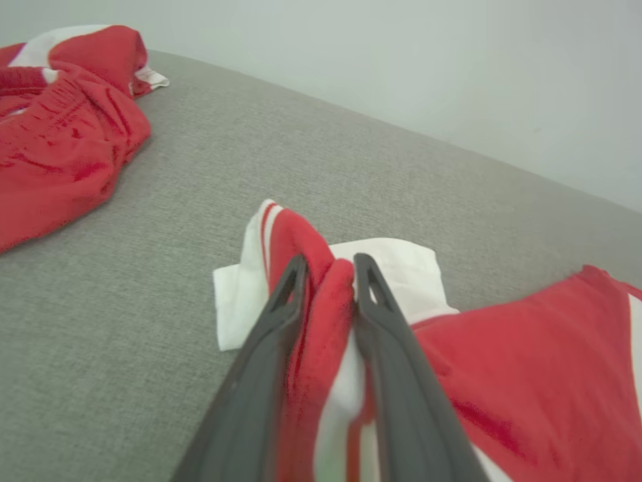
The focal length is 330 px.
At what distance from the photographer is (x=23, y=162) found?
182 mm

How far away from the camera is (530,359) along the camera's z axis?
156 millimetres

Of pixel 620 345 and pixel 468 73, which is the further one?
pixel 468 73

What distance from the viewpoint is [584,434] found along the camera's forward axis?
13.6 cm

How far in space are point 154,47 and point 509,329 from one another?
2.150 feet

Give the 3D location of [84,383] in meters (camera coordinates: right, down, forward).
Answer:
(-0.102, 0.062, 0.136)

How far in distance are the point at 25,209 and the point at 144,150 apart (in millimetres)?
90

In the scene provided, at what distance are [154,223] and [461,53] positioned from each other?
0.472 metres

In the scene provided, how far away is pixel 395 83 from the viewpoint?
0.504 meters

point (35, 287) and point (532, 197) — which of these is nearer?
point (35, 287)

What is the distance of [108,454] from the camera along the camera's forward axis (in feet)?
0.403

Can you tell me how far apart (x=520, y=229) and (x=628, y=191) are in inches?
17.64

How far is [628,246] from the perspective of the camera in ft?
0.950

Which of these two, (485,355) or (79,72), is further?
(79,72)

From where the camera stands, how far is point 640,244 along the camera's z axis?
0.300 meters

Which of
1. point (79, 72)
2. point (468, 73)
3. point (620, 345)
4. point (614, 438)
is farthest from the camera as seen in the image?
point (468, 73)

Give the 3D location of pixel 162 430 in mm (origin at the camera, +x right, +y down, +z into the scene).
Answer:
(-65, 79, 131)

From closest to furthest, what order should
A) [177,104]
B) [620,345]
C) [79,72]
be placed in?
[620,345] < [79,72] < [177,104]

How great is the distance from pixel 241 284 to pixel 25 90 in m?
0.214

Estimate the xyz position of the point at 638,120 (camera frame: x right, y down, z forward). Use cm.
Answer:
(46.7, -17.9, 45.4)

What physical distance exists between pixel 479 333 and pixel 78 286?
202mm

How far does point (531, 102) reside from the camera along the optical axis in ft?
1.564

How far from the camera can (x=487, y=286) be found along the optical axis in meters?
0.210
